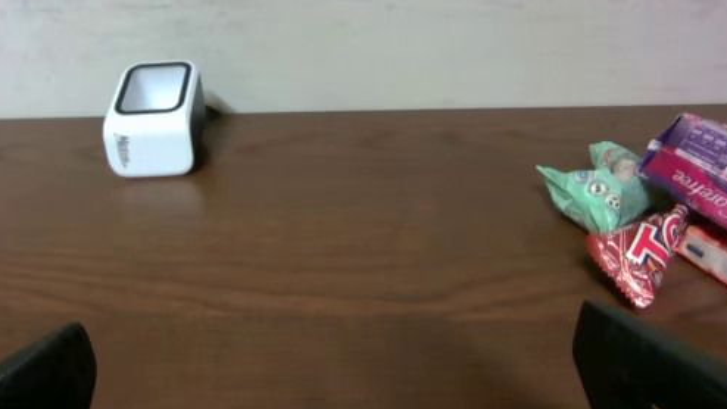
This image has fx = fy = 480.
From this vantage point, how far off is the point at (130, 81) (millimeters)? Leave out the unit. 489
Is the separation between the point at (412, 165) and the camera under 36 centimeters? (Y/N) N
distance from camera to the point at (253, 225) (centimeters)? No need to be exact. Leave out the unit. 41
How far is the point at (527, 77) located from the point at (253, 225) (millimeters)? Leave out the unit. 384
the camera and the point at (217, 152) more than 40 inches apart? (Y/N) N
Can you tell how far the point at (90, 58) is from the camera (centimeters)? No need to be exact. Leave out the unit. 57
